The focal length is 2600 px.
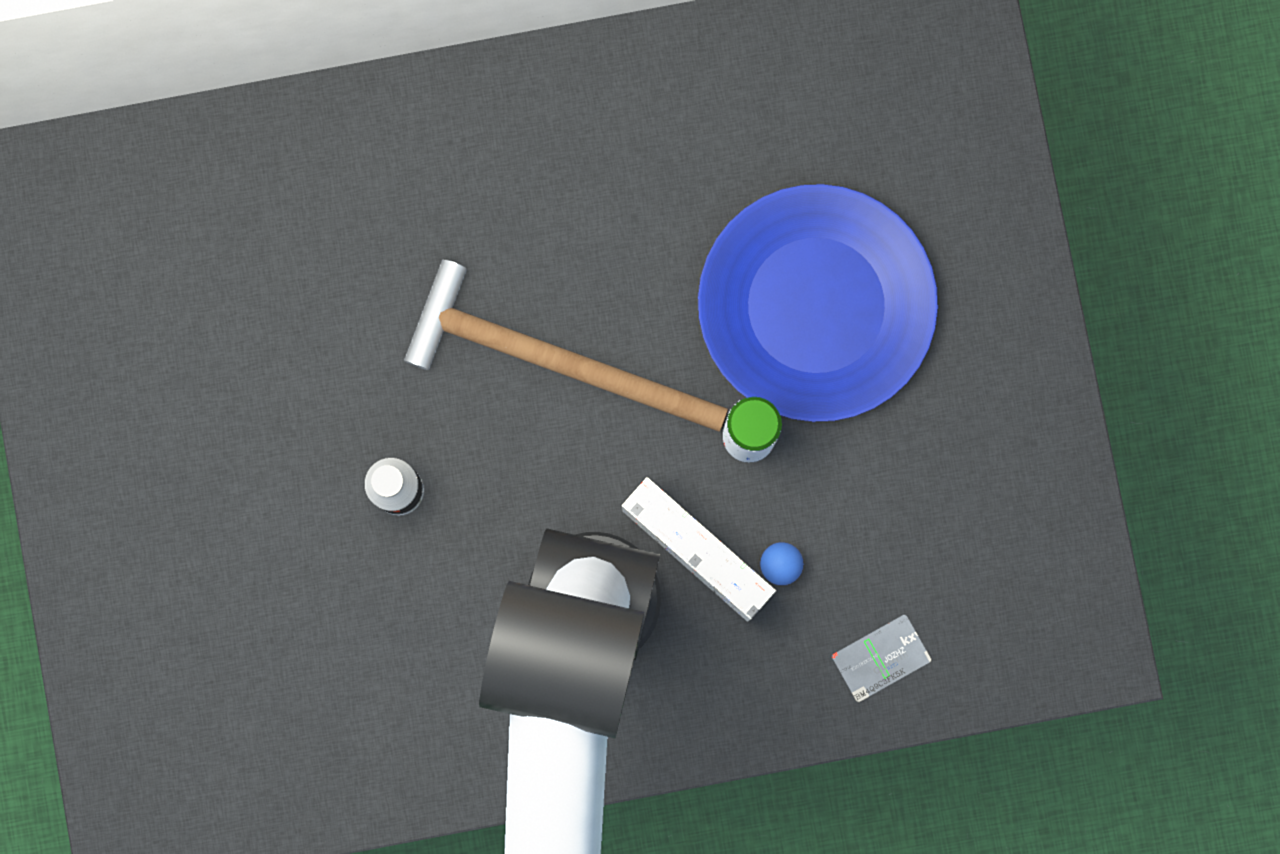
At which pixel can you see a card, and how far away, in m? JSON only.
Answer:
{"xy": [881, 658], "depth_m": 2.615}

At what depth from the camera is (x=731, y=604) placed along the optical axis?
257.2 centimetres

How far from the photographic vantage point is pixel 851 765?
10.753 feet

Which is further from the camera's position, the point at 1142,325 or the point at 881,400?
the point at 1142,325

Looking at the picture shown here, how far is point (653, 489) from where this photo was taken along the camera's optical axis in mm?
2547

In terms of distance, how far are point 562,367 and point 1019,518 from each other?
0.49m

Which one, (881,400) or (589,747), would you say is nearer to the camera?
(589,747)

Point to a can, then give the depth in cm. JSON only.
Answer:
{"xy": [752, 429], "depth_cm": 250.4}

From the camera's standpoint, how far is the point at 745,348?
2.64 meters

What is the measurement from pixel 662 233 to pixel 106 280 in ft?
1.87

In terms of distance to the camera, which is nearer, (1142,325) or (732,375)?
(732,375)

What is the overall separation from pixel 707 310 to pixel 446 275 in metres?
0.27

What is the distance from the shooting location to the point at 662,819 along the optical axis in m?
3.27

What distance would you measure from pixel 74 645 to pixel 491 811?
17.80 inches

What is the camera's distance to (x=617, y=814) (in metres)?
3.27

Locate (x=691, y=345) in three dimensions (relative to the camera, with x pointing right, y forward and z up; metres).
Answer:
(0.052, 2.647, 0.083)

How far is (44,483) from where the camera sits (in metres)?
2.63

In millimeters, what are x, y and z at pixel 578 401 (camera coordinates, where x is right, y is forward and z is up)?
(-62, 2642, 26)

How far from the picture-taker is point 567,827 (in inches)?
82.38
